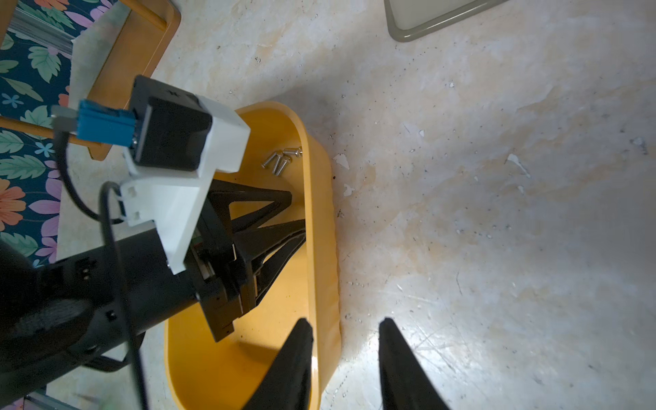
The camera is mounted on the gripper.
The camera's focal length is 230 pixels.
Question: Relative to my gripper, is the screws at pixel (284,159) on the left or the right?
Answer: Going by the photo, left.

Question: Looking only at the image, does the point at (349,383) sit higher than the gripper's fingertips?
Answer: No.

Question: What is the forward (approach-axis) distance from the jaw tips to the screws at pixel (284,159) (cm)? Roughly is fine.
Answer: Looks like 18 centimeters.

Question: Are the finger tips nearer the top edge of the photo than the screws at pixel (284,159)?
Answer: No.

